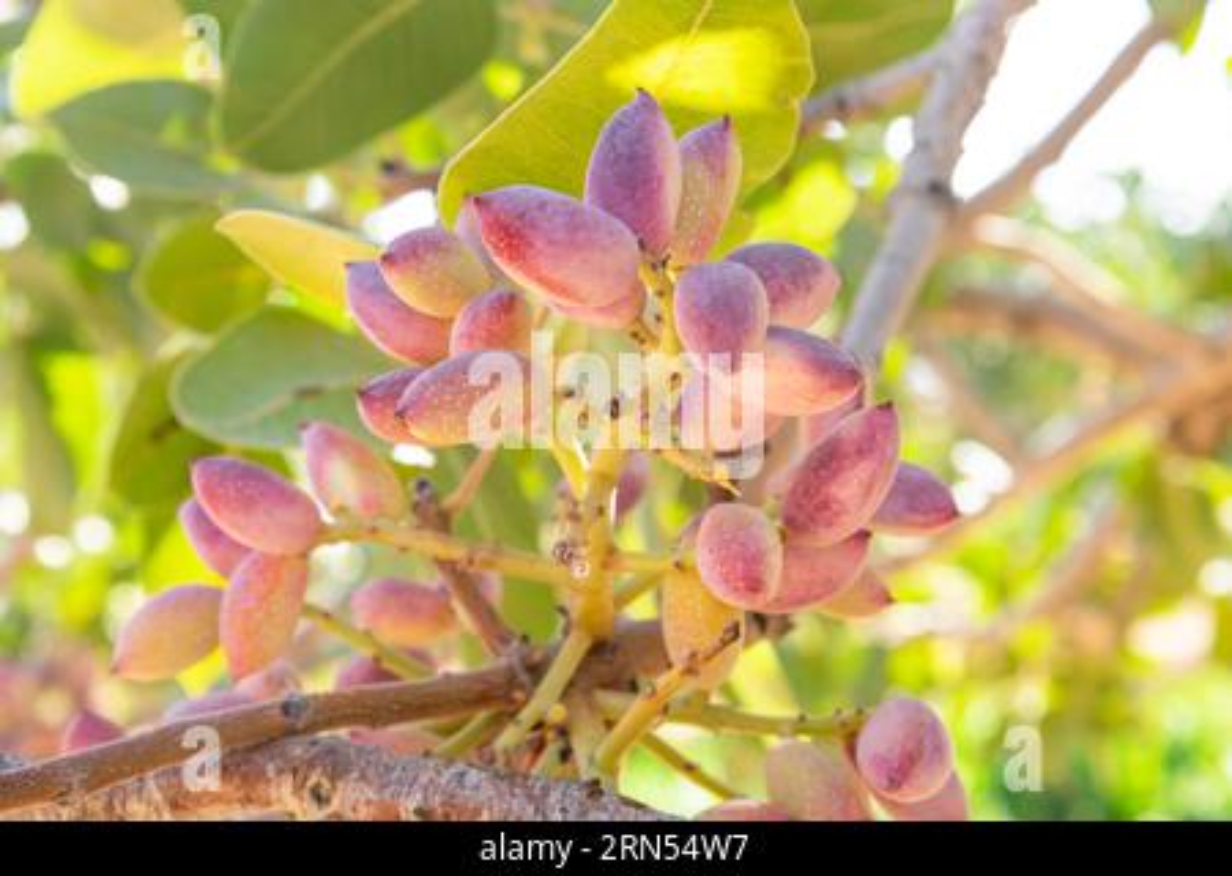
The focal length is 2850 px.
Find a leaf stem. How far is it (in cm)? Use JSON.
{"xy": [368, 644], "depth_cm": 39.5}
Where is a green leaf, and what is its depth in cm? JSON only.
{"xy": [272, 381], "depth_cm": 48.6}
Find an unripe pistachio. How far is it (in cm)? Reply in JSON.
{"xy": [559, 247], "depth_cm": 33.2}
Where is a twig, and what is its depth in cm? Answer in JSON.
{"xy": [346, 789], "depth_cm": 34.0}
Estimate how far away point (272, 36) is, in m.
0.482
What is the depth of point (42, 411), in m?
0.721
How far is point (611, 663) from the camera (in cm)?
37.7
